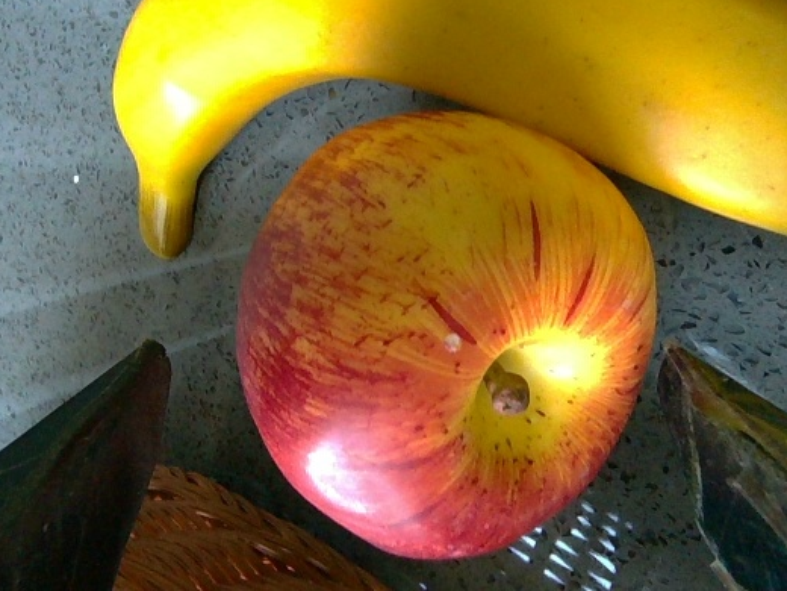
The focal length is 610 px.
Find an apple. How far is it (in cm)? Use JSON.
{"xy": [447, 314], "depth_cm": 7.8}
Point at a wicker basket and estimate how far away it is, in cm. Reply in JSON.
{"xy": [200, 538], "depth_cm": 15.6}
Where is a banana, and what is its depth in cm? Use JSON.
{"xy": [684, 75], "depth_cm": 9.2}
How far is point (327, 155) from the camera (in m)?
0.102
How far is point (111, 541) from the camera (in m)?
0.082
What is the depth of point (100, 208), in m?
0.217
